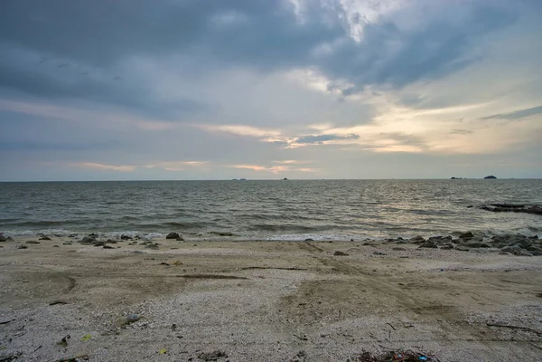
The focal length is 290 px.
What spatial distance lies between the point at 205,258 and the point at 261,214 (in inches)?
729

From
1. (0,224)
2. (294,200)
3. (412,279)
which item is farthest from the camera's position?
(294,200)

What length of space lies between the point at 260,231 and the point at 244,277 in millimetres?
13002

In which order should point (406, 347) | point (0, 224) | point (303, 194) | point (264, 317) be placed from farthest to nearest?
point (303, 194), point (0, 224), point (264, 317), point (406, 347)

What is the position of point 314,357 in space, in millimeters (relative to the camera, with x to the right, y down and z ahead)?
(674, 2717, 4422)

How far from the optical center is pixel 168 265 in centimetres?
958

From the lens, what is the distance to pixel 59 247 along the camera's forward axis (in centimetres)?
1323

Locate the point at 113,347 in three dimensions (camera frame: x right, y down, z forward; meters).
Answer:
(-2.55, 2.68, 4.65)

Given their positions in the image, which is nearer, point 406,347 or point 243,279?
point 406,347

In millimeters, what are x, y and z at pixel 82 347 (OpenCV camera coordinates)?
(-3044, 2679, 4645)

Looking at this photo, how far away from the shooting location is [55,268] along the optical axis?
352 inches

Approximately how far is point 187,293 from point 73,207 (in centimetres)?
3444

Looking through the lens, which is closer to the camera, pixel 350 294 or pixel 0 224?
pixel 350 294

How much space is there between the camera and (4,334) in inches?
196

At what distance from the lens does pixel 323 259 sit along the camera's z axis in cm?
1134

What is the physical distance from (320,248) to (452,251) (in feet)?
20.5

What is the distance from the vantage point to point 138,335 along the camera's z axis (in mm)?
5000

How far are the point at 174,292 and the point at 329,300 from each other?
370 centimetres

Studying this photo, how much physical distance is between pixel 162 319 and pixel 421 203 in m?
46.3

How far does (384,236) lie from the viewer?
19609 millimetres

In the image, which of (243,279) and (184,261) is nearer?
(243,279)

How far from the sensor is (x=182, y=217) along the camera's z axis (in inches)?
1054

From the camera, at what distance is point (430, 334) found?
5.16m
